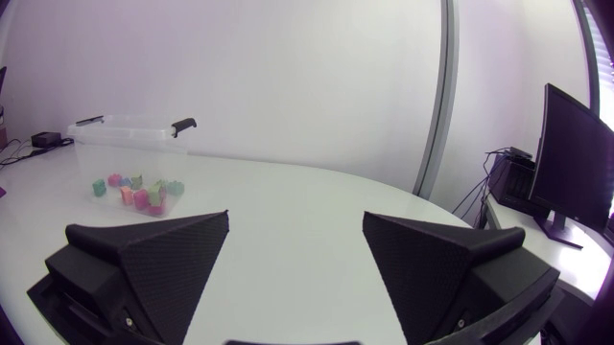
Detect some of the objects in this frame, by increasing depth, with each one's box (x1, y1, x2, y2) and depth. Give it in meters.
clear plastic storage box: [68, 116, 196, 217]; 0.308 m
small colorful block: [107, 173, 122, 187]; 0.316 m
small colorful block: [131, 174, 143, 190]; 0.324 m
small colorful block: [120, 186, 134, 205]; 0.331 m
small colorful block: [148, 183, 166, 206]; 0.339 m
small colorful block: [133, 189, 149, 210]; 0.341 m
small colorful block: [148, 203, 165, 216]; 0.351 m
small colorful block: [166, 181, 184, 196]; 0.398 m

